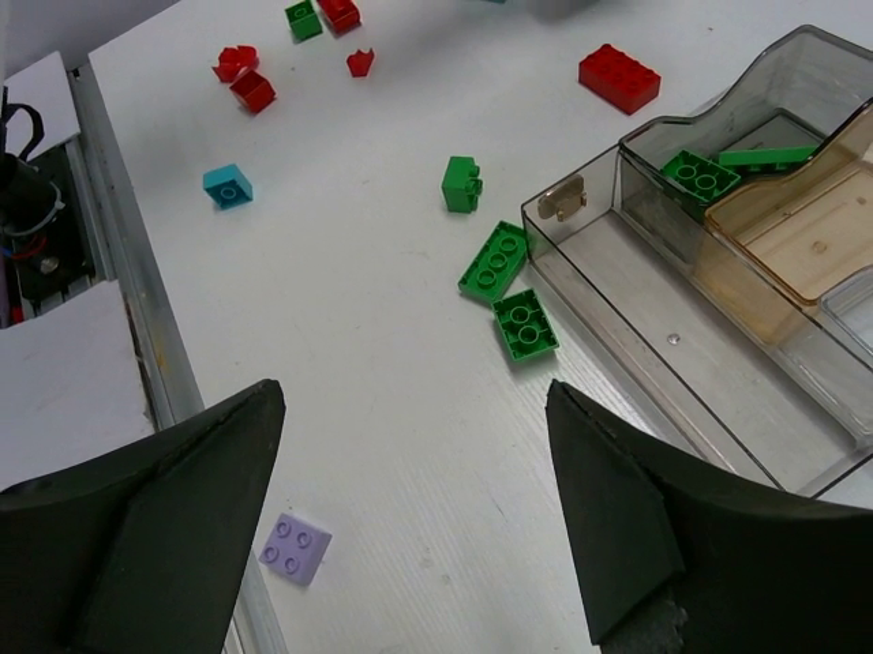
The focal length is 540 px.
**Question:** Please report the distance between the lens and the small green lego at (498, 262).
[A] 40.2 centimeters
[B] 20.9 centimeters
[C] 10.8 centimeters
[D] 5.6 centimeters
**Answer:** A

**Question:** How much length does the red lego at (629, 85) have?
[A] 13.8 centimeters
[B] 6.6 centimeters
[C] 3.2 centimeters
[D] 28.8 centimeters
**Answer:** B

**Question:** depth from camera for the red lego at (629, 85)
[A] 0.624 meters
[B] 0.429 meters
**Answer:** B

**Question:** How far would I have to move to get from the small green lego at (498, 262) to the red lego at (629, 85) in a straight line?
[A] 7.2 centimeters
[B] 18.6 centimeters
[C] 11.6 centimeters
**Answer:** B

